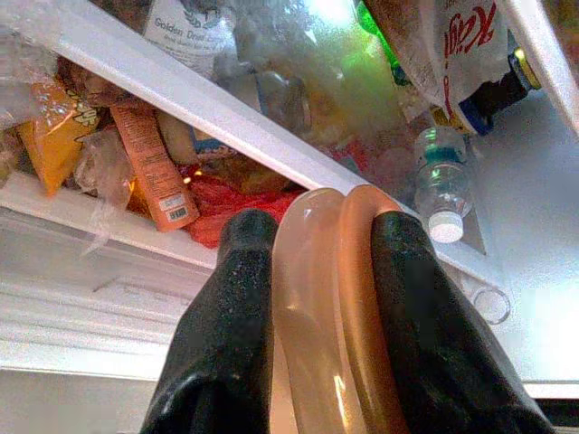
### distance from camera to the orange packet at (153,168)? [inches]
14.4

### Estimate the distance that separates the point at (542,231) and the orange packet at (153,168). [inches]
18.6

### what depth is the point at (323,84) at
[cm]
41.5

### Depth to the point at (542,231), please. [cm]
46.3

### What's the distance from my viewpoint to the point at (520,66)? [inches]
17.6

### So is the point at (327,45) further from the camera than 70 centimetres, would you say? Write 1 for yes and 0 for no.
0

